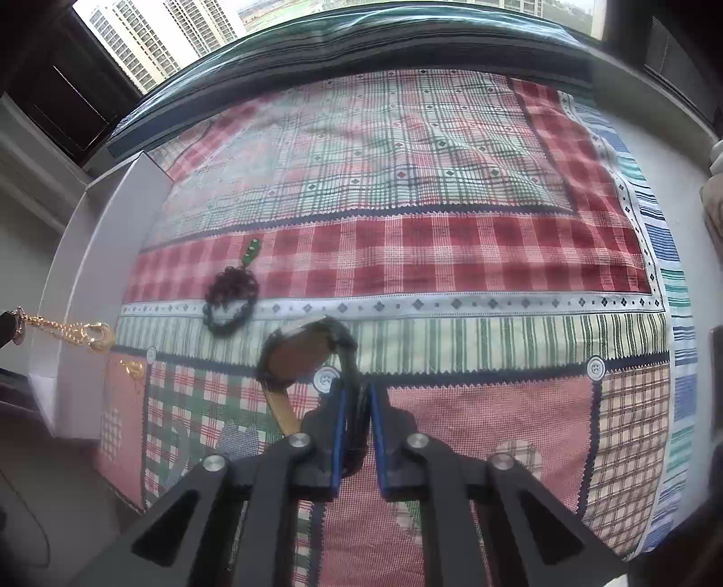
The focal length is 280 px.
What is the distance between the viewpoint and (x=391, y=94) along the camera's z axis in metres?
0.331

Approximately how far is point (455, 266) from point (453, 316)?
47 mm

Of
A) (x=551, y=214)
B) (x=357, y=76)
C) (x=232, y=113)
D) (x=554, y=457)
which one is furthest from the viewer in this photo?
(x=232, y=113)

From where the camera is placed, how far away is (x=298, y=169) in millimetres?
313

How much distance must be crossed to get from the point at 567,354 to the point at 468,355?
0.095m

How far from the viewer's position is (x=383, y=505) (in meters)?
0.186

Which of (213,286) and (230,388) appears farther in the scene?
(213,286)

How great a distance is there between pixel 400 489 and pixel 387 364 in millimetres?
158

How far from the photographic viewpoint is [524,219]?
0.759 feet

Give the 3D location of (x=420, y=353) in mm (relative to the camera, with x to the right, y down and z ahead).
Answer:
(51, 33, 217)

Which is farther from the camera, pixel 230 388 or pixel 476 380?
pixel 230 388

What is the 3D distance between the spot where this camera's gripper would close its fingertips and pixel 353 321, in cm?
11.2

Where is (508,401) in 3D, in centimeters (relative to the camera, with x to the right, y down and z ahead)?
(12.0, 7.1, 19.0)

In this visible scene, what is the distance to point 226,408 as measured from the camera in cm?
24.0

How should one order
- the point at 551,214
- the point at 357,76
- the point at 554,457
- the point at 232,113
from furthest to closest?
the point at 232,113 → the point at 357,76 → the point at 551,214 → the point at 554,457

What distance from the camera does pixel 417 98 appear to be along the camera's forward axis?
12.52 inches

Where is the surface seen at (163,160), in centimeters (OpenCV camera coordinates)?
(-42.1, -33.1, 43.1)

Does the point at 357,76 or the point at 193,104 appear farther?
the point at 193,104

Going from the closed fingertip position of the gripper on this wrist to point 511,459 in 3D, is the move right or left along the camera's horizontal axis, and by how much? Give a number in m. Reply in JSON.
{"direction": "right", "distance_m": 0.046}

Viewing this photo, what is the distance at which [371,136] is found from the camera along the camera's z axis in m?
0.299

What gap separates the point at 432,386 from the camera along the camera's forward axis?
206mm

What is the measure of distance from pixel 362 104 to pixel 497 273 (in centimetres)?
32.3

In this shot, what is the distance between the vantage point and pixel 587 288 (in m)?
0.198

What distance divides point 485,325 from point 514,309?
0.031 m

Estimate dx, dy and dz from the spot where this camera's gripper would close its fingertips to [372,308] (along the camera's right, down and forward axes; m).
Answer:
(0.012, -0.040, 0.108)

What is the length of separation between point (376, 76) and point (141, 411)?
0.606 metres

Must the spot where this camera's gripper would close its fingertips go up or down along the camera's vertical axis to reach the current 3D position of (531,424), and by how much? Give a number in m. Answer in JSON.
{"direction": "down", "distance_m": 0.055}
